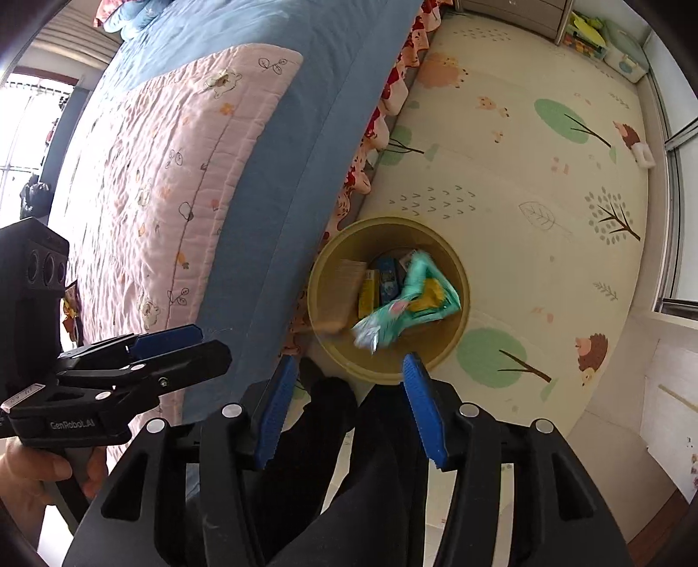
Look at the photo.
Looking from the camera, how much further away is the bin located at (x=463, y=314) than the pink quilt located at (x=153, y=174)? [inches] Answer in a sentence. Relative to the pink quilt located at (x=153, y=174), the bin located at (x=463, y=314) is further back by 5.2 inches.
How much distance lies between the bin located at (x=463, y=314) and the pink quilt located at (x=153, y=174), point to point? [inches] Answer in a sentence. The bin located at (x=463, y=314) and the pink quilt located at (x=153, y=174) sit about 20.0 inches from each other.
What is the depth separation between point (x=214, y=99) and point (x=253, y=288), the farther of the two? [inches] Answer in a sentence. The camera's distance to point (x=253, y=288) is greater than its distance to point (x=214, y=99) by 7.4 inches.
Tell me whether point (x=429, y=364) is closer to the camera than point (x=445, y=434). No
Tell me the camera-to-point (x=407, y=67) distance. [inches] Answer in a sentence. Point (x=407, y=67) appears at a camera distance of 23.4 inches.
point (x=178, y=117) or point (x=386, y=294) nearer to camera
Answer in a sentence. Of point (x=178, y=117) and point (x=386, y=294), nearest the camera position is point (x=178, y=117).
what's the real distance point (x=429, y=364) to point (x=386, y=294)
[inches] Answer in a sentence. In the real scene, point (x=429, y=364) and point (x=386, y=294) are separated by 9.8 inches, point to point.
